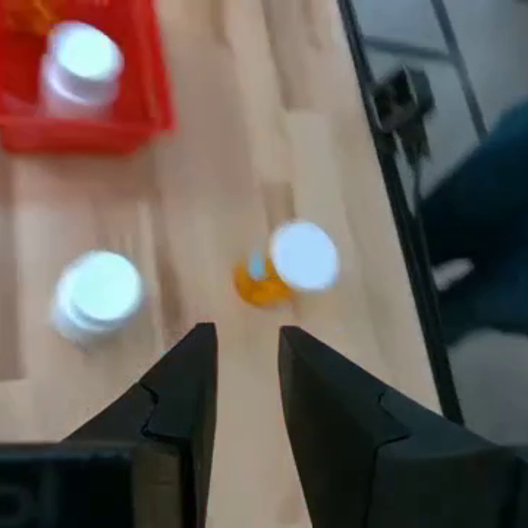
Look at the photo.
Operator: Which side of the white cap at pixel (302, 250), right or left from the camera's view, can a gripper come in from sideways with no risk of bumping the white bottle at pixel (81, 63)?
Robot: right
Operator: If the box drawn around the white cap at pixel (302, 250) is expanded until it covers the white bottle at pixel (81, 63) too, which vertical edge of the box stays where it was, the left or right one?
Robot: right
